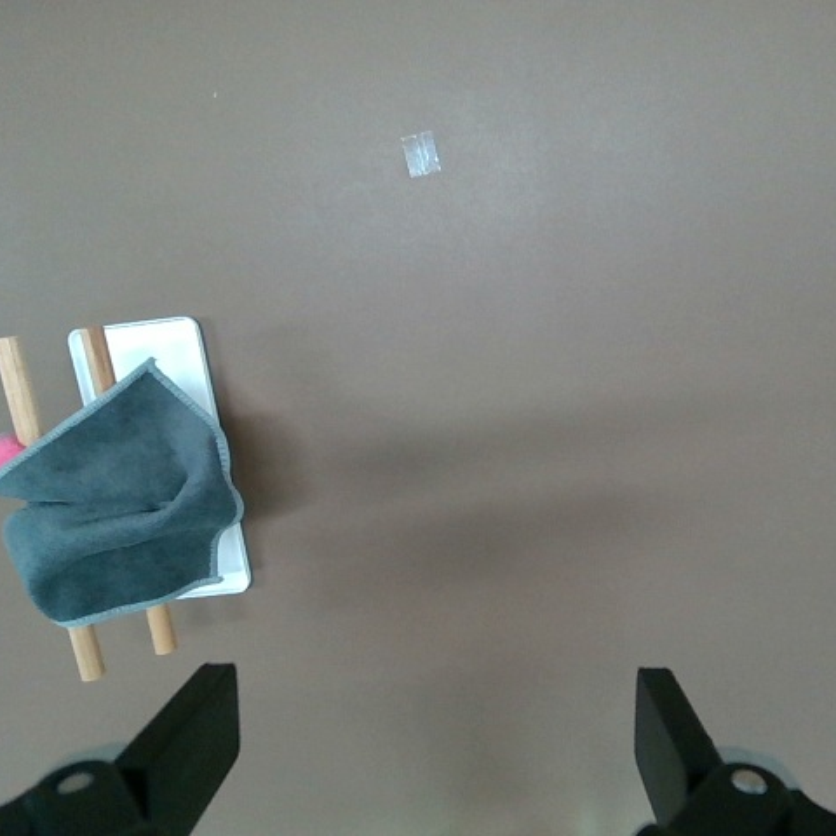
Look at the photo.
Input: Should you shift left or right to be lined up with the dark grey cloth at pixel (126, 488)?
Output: left
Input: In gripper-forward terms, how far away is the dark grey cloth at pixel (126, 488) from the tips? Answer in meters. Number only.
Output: 0.270
